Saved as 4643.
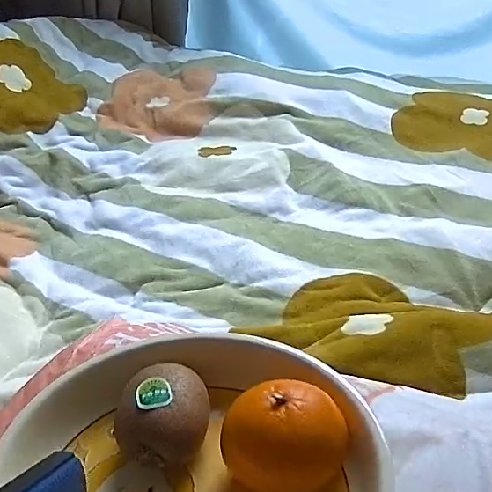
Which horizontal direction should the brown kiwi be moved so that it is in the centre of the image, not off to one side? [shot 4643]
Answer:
right
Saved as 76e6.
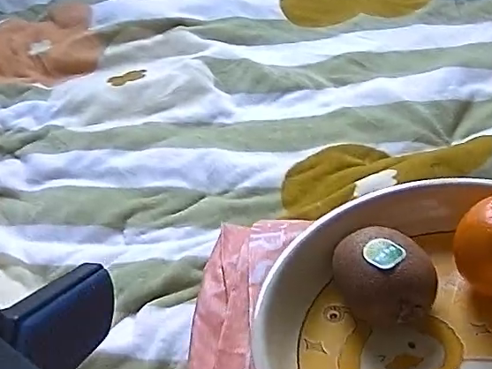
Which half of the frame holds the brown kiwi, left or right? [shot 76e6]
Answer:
right
